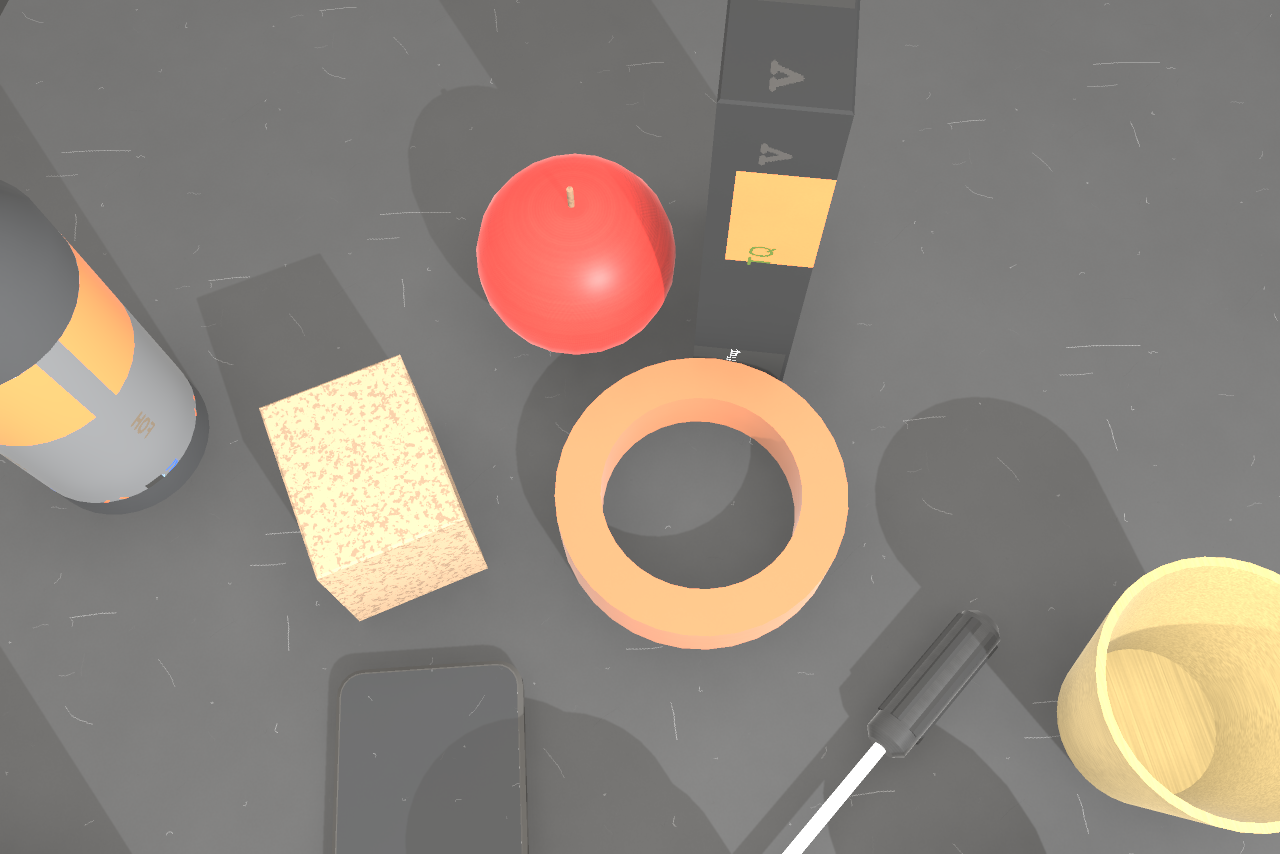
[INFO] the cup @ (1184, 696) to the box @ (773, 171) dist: 10.0 inches
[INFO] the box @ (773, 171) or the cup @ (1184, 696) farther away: the cup
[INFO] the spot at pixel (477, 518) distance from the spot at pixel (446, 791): 4.1 inches
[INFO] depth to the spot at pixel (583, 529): 17.0 inches
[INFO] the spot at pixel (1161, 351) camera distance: 19.1 inches
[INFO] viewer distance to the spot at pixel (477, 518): 18.1 inches
